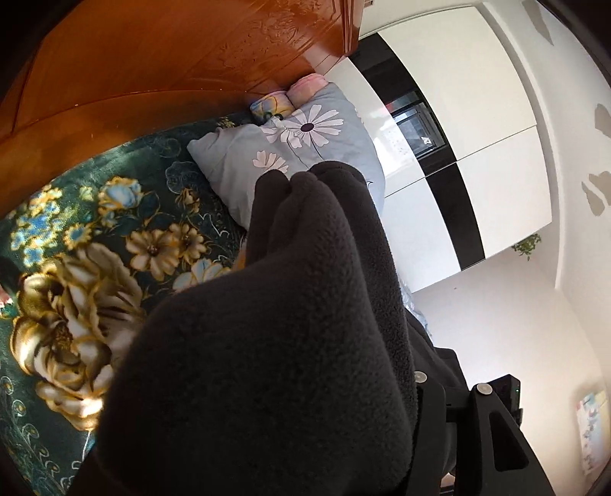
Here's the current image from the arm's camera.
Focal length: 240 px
What's the depth to the surface at (418, 121)?
Options: 120.5 cm | 71.2 cm | 42.0 cm
120.5 cm
Where along the depth axis is the surface at (173, 145), counting from the camera?
Options: 71.8 cm | 21.9 cm | 39.6 cm
39.6 cm
What's the depth of the surface at (181, 268) in this frame?
Options: 57.1 cm | 11.9 cm | 33.9 cm | 20.1 cm
33.9 cm
how far away is the surface at (425, 108) from the camera in this shot
Options: 981.6 cm | 113.5 cm | 232.9 cm | 478.2 cm
113.5 cm
what is distance of the surface at (335, 100) to the camera
Options: 247.6 cm | 70.1 cm | 162.5 cm | 106.7 cm
70.1 cm
